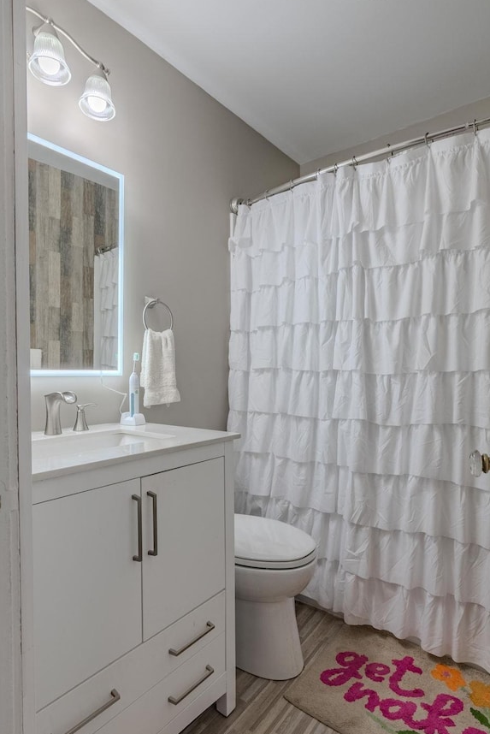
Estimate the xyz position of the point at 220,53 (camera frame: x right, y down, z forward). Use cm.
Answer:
(-11, -138, 197)

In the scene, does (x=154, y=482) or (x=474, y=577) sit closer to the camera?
(x=154, y=482)

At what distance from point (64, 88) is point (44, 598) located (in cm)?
162

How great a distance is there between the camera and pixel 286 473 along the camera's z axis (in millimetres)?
2159

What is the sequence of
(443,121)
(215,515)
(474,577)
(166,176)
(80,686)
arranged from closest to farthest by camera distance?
1. (80,686)
2. (215,515)
3. (474,577)
4. (166,176)
5. (443,121)

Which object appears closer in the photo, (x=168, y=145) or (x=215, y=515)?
(x=215, y=515)

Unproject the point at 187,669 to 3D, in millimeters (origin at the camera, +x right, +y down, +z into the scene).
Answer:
(-168, 888, 1273)

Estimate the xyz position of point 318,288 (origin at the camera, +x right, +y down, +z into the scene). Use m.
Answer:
(0.34, -0.36, 2.05)

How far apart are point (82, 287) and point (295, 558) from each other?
1263 mm

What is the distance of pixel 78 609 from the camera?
98 centimetres

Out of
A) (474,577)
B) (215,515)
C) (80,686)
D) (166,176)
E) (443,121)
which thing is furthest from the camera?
(443,121)

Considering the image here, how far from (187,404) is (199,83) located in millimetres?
1537

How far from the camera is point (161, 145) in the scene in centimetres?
196

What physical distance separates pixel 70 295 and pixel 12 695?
1.38 meters

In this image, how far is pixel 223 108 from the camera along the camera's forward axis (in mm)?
2296

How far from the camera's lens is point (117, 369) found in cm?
177

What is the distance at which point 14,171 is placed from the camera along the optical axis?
1.57ft

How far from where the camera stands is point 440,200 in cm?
172

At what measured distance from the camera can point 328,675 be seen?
1603mm

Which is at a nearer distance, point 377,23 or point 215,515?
point 215,515

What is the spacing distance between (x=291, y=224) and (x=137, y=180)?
749 millimetres

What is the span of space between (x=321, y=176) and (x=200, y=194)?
1.91 feet

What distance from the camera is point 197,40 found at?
190 cm
